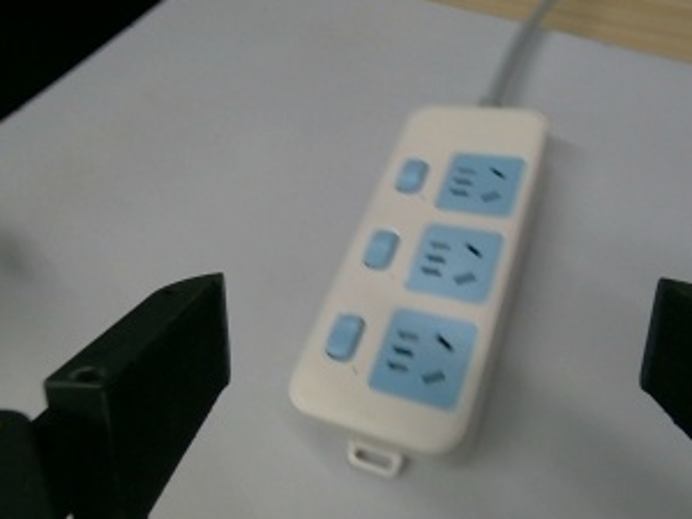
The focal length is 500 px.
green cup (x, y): Can't see any green cup
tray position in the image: Not visible
pixel [612, 400] range from camera: 18.1 cm
estimated depth of pixel [204, 169]: 33.5 cm
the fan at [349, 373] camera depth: Not found
